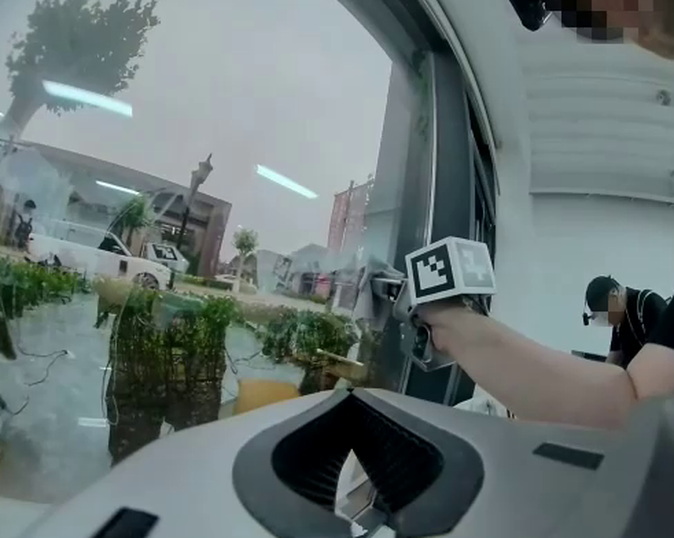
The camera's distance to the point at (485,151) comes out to 100.8 centimeters.
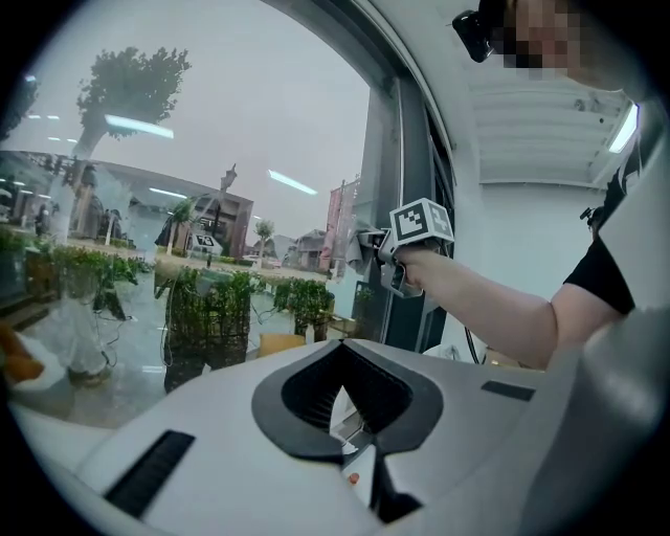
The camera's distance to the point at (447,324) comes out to 123.7 centimeters.
